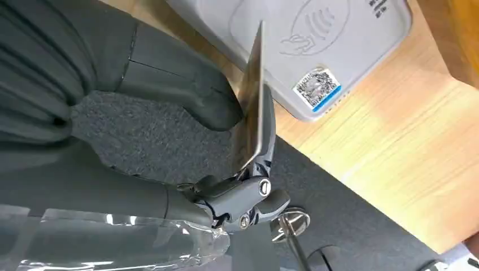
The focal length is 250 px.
<question>width of the QR code at 318,84?
A. 10mm
B. 21mm</question>
<answer>B.</answer>
